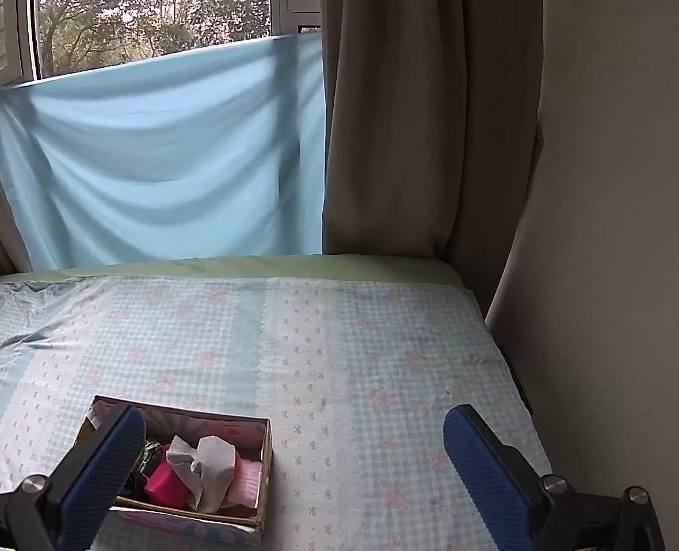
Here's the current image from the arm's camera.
Measure the straight-line distance from pixel 504,287 to pixel 194,489. (in mm) Return JSON. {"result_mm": 987}
Camera-to-pixel 194,489 range? (in mm) Return JSON. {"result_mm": 439}
Has pixel 428,427 got more than 900mm of space between it and the camera? Return JSON. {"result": false}
What is the distance between the camera and pixel 37,433? (in mm) Return JSON. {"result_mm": 473}
Give me the range from the camera to pixel 504,287. (in mm) Return JSON. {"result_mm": 1023}
Give the depth of pixel 572,345 relative to the camera. (in mm) Return JSON. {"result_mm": 692}
Given pixel 177,248 and pixel 150,548, return the one farther from the camera. Return JSON. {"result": "pixel 177,248"}
Estimate the real-world distance between pixel 572,345 and pixel 37,433. (in mm) Return JSON. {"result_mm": 1208}
